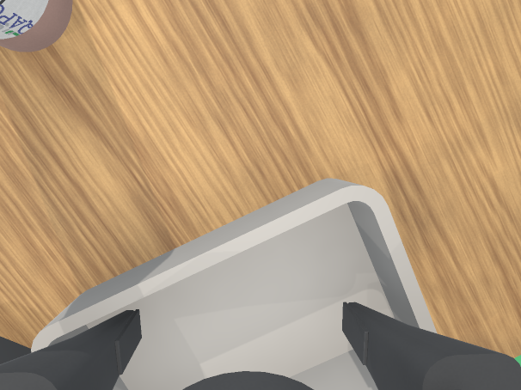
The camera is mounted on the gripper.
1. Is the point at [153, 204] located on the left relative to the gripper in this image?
yes
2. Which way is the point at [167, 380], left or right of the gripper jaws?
left
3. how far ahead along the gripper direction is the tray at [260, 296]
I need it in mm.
9 mm
